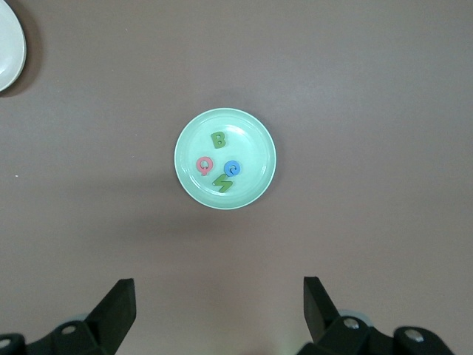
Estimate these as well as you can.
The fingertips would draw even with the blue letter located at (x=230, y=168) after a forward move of 42.1 centimeters.
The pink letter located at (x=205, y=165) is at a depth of 57.9 centimeters.
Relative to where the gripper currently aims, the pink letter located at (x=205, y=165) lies 5.2 centimeters left and 3.8 centimeters up.
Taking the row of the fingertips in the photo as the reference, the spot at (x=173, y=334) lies below it.
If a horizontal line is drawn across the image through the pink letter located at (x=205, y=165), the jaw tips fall below it.
